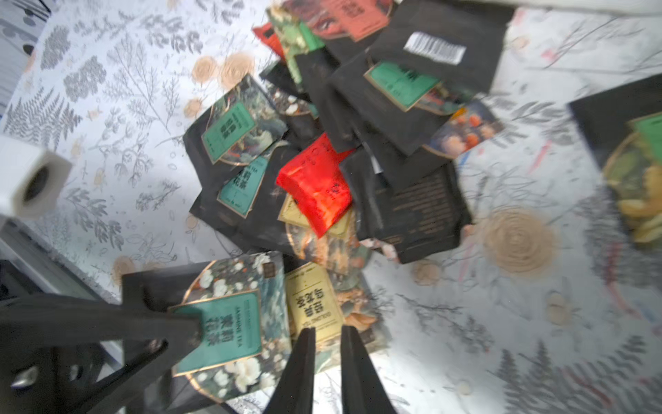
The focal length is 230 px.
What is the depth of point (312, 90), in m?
0.164
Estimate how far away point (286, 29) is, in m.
0.180
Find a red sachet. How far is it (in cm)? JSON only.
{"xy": [311, 178], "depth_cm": 16.2}
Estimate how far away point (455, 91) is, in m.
0.148
